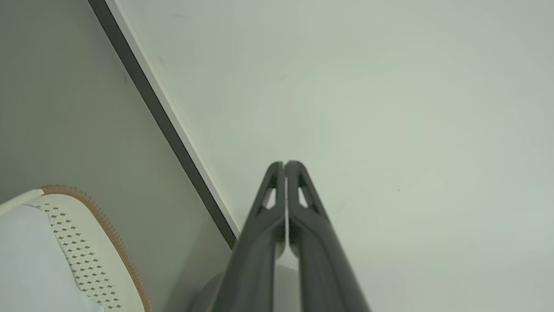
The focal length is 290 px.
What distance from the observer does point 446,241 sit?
900 mm

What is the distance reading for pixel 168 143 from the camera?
0.829 m

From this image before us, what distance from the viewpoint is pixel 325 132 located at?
2.470 feet

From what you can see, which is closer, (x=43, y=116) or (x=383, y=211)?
(x=43, y=116)

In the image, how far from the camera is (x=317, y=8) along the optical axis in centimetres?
59.8

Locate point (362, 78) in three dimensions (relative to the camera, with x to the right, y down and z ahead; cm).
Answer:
(20.0, -18.2, 66.7)

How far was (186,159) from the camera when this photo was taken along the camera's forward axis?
33.36 inches

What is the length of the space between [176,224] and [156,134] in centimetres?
25.5

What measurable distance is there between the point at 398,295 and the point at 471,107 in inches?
29.38

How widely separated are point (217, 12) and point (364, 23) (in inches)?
12.63

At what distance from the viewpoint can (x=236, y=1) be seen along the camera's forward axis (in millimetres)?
608

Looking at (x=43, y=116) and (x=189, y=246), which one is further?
(x=189, y=246)

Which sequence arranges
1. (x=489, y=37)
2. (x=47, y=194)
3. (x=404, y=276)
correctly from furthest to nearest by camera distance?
(x=404, y=276) → (x=489, y=37) → (x=47, y=194)

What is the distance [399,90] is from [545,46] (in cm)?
30.9

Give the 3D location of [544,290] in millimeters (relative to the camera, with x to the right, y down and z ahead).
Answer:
(938, 474, 969)

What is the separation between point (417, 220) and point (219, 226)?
0.630 metres

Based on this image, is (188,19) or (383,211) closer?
(188,19)

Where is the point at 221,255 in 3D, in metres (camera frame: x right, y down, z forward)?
(-0.185, 0.336, 0.981)

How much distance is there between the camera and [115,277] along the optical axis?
1.483 feet

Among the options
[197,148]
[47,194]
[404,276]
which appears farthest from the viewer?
[404,276]

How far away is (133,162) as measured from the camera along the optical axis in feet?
2.269

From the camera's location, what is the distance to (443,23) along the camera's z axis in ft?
1.919

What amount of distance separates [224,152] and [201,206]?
217mm
